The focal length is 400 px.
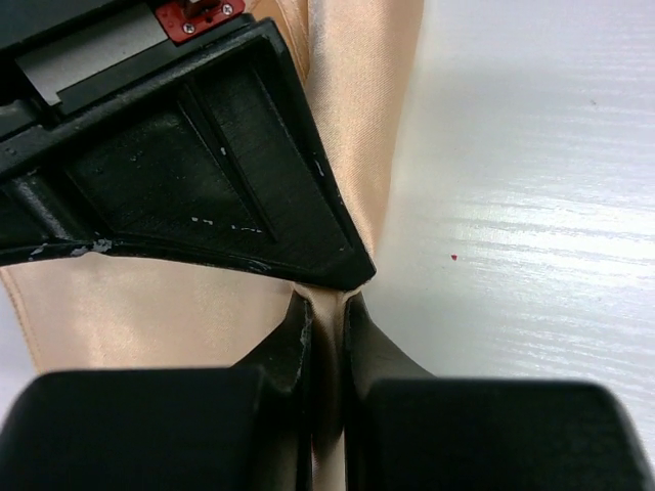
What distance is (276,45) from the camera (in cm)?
9.2

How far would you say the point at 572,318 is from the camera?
13.3 cm

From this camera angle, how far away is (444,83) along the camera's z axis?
0.154 meters

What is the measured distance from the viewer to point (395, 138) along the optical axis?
156mm

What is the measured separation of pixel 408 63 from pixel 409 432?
154 mm

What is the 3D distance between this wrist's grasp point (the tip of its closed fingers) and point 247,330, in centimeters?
4.1

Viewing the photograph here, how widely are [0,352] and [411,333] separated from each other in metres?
0.210

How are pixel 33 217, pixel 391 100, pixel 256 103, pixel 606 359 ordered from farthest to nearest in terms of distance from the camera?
1. pixel 391 100
2. pixel 606 359
3. pixel 256 103
4. pixel 33 217

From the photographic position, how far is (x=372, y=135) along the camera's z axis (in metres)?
0.147

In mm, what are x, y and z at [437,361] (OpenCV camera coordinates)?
(37, 41, 144)

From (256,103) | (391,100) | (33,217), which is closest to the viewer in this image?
(33,217)

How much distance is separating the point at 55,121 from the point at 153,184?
22 mm

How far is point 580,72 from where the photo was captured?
140 millimetres

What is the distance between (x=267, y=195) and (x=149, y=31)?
0.149 ft

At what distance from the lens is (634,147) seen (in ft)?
0.435

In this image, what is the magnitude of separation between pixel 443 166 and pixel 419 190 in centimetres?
1.3

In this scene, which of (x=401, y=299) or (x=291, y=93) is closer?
(x=291, y=93)

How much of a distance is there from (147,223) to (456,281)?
103 mm

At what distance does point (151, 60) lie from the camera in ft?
0.278

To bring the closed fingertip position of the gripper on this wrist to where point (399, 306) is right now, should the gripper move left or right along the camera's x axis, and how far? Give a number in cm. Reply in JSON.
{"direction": "right", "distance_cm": 2.6}

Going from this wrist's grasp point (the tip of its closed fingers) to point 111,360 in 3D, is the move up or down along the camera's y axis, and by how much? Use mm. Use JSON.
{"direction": "down", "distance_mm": 34}

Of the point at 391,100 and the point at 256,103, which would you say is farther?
the point at 391,100

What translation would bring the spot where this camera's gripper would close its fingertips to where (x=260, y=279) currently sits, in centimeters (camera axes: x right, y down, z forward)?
(-2.8, -0.5, 1.6)

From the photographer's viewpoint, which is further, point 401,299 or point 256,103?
point 401,299

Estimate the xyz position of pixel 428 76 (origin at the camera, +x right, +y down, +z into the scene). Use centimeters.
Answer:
(3.7, -6.7, 15.6)

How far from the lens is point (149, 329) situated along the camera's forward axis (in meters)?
0.179

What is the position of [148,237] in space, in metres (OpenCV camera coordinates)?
(-0.044, -0.002, 0.095)
